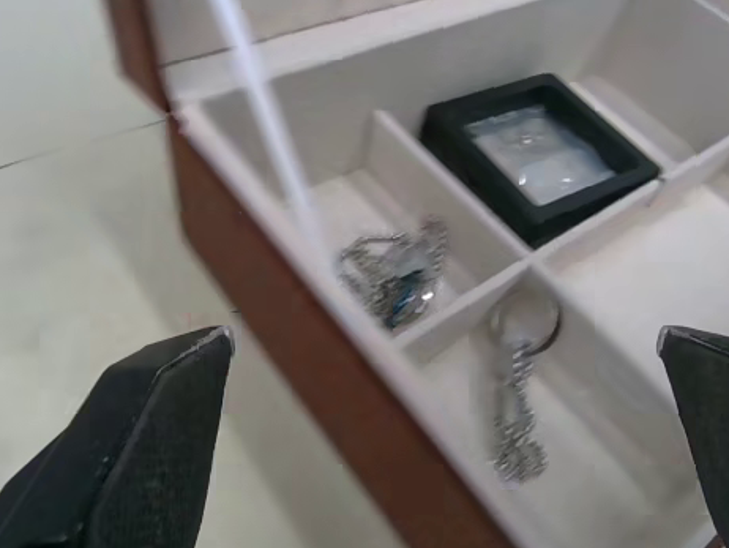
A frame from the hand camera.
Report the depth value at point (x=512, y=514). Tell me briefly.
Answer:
Maybe 116 millimetres.
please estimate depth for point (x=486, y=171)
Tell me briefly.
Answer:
It's roughly 226 millimetres from the lens.
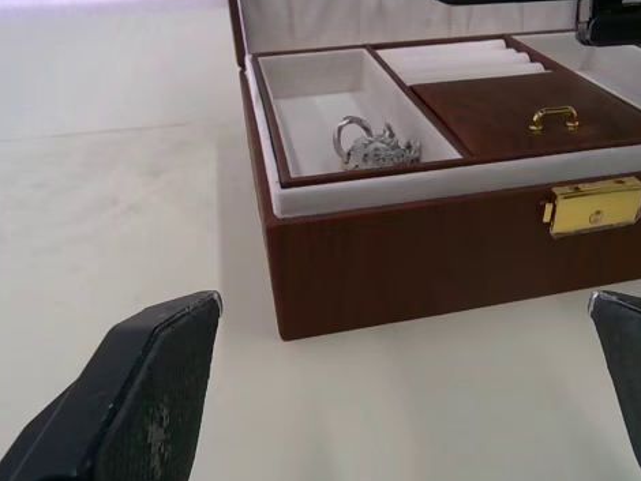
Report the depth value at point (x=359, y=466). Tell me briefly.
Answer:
Maybe 151 millimetres.
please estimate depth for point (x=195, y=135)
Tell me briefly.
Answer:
It's roughly 361 millimetres from the lens.
